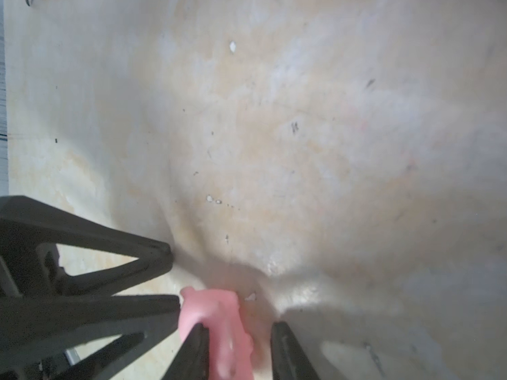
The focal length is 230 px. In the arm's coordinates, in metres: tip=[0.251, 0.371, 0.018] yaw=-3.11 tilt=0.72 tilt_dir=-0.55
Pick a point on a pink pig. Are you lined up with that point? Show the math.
Pink pig: at (211, 307)
Going straight down, the gripper lands at: (254, 325)
Error right in the picture ≈ -0.011 m
Error up in the picture ≈ 0.010 m
Picture right, in the arm's axes = (cos(yaw), sin(yaw)) = (cos(-3.11), sin(-3.11)) = (-1.000, -0.032)
Picture up, in the arm's axes = (-sin(yaw), cos(yaw)) = (0.032, -1.000)
Move = error right × picture right + error up × picture up = -0.011 × (-1.000, -0.032) + 0.010 × (0.032, -1.000) = (0.011, -0.010) m
New position = tip + move = (0.251, 0.371) + (0.011, -0.010) = (0.262, 0.361) m
Length of the move = √(0.011² + (-0.010)²) = 0.015 m
Lined up (within 0.02 m)? 0.015 < 0.02, so yes
